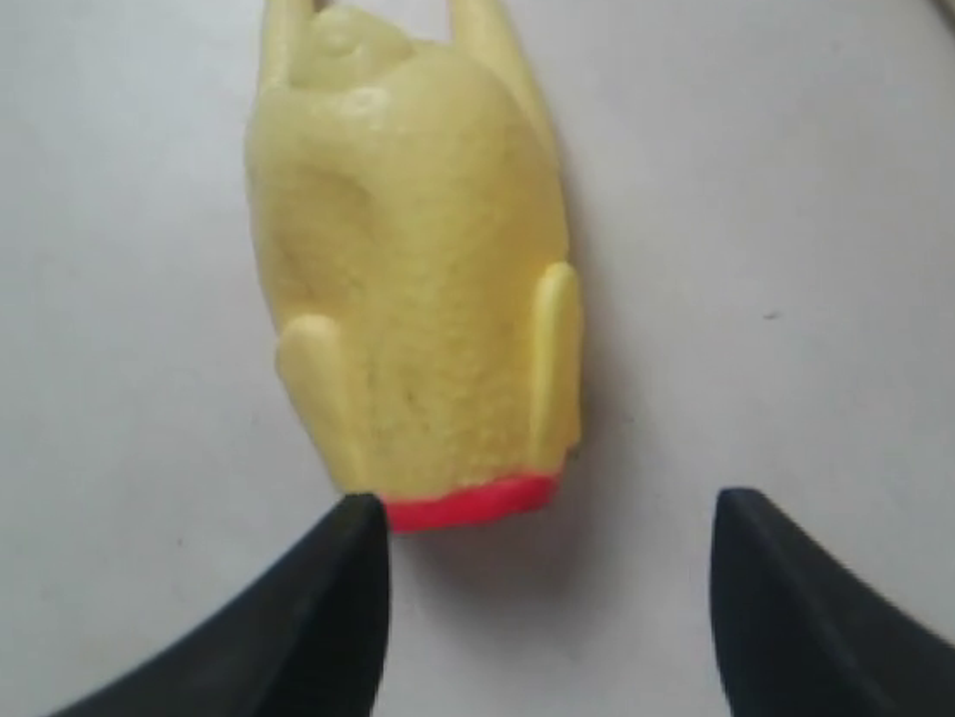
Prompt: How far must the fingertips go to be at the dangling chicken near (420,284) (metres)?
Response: 0.086 metres

